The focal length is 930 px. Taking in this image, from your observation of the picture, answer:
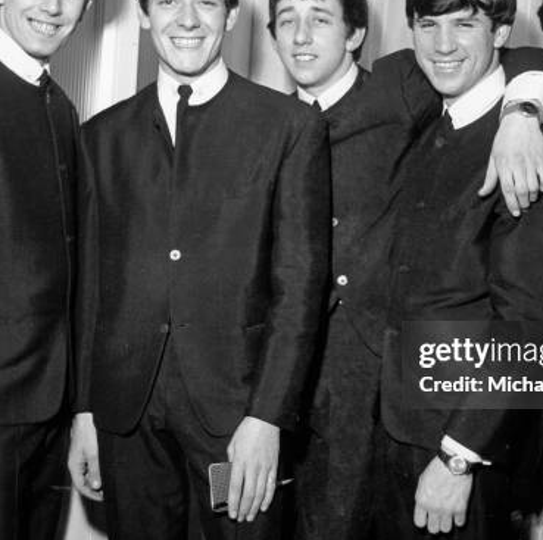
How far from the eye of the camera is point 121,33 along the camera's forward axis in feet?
8.02

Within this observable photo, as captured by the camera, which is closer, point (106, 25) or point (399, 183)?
point (399, 183)

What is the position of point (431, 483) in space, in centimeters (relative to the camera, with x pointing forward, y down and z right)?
(167, 38, 29)

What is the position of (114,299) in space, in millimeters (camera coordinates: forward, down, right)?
(1754, 54, -291)

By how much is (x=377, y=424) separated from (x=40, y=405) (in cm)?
66

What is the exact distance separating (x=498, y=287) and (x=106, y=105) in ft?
4.19

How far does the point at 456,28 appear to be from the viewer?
1.82 metres

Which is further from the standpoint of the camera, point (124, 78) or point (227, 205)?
point (124, 78)

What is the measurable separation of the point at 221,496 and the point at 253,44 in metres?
1.45

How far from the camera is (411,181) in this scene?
184 centimetres

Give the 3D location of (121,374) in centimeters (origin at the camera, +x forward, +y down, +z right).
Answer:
(173, 19, -27)

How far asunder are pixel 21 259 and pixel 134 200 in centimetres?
23

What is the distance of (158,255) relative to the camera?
67.7 inches

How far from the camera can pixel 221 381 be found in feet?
5.55

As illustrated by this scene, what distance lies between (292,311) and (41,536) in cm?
69

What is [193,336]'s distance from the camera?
1697 millimetres

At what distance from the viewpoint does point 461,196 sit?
5.61 ft

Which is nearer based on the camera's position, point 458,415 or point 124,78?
point 458,415

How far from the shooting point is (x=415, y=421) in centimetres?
175

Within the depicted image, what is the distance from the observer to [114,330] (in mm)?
1748

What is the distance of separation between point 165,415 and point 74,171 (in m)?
0.53
